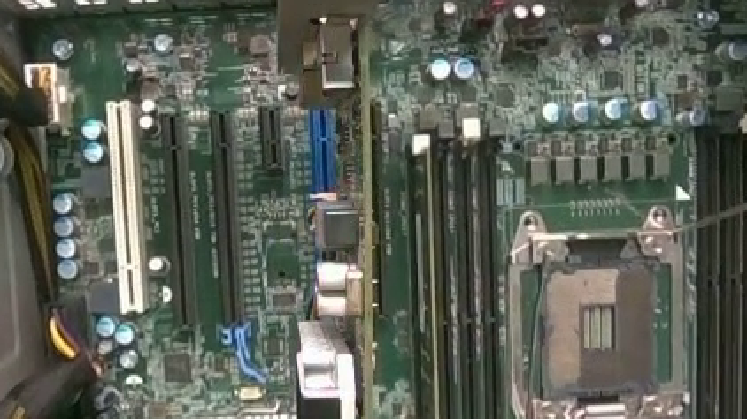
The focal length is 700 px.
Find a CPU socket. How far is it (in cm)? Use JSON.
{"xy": [595, 297], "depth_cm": 29.8}
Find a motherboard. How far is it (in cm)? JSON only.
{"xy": [583, 372], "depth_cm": 30.0}
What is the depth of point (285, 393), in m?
0.30
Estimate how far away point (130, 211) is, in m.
0.28
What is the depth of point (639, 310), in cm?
29.8
